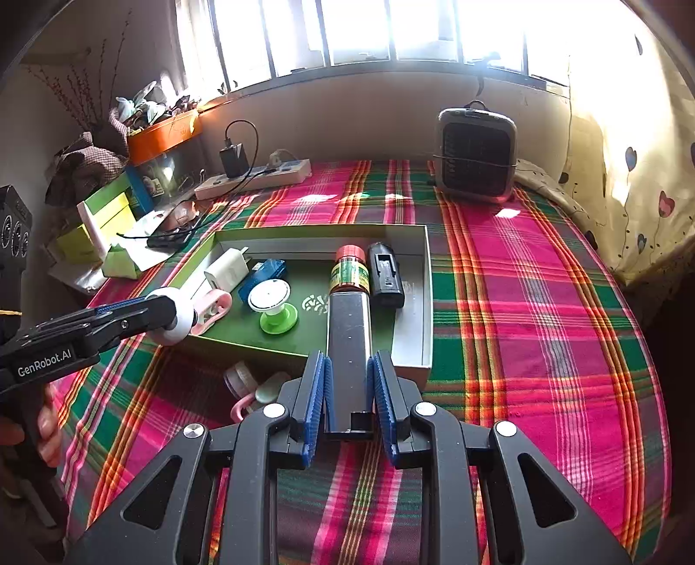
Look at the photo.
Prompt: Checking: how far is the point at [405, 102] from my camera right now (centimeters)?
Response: 43.8 centimeters

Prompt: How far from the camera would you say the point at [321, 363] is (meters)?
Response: 0.109 meters

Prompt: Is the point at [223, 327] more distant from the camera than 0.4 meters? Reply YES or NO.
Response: NO

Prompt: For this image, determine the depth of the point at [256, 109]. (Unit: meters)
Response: 0.519 meters

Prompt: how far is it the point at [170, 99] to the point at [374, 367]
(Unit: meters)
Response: 0.792 meters

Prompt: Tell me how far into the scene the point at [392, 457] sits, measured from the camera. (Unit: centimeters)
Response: 6.6 centimeters

